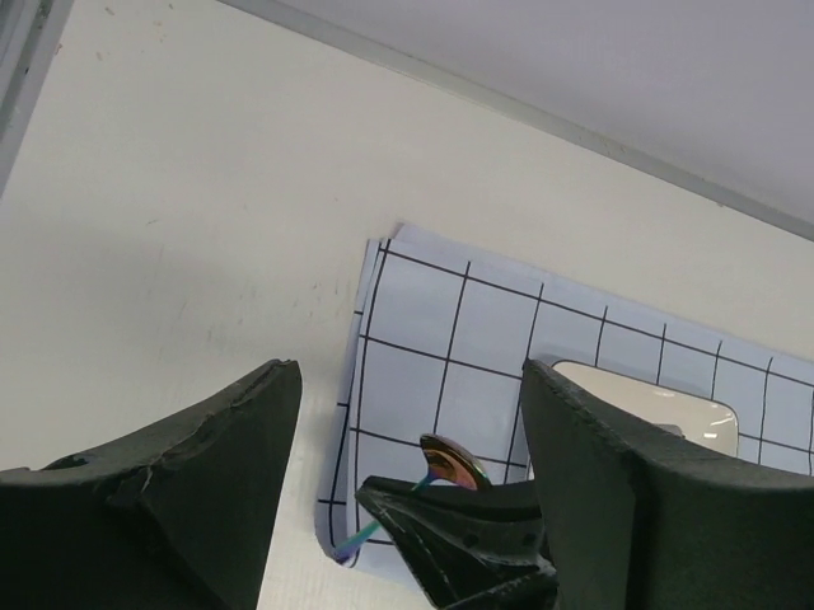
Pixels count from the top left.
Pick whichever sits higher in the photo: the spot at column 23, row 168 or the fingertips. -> the spot at column 23, row 168
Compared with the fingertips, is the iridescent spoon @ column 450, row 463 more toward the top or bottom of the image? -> bottom
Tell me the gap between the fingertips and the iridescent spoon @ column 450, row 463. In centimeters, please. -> 12 centimeters
